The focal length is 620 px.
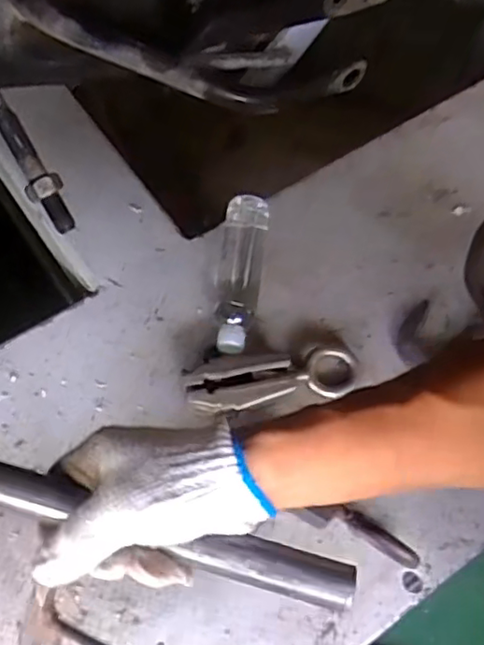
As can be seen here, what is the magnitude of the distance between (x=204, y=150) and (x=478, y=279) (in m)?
1.055

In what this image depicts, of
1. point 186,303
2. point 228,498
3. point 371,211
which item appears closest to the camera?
point 228,498

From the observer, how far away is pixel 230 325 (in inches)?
28.36

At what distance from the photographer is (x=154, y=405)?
711 millimetres

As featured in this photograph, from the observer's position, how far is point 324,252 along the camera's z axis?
82.8 cm

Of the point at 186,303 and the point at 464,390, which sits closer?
the point at 464,390

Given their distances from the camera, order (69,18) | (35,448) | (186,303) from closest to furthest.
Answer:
1. (69,18)
2. (35,448)
3. (186,303)

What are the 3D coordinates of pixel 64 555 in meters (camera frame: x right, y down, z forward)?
(-0.095, 0.124, 0.325)

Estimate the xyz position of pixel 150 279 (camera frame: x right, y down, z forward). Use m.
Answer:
(-0.115, -0.054, 0.782)

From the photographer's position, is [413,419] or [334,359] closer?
[413,419]

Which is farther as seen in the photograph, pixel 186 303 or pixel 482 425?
pixel 186 303

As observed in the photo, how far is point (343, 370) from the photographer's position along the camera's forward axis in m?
0.728

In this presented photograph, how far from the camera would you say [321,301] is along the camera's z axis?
79.3cm

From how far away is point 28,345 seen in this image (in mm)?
728

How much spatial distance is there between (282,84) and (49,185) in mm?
996

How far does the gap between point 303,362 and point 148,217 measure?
28.5 centimetres

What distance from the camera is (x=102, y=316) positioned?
2.466ft

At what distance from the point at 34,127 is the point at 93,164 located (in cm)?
9.2

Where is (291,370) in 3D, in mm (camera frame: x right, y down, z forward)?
(57, 55, 721)

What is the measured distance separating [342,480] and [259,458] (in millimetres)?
54

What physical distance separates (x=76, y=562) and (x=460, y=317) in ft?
1.948

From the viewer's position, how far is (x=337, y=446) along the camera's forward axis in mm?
353

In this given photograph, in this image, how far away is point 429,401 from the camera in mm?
362
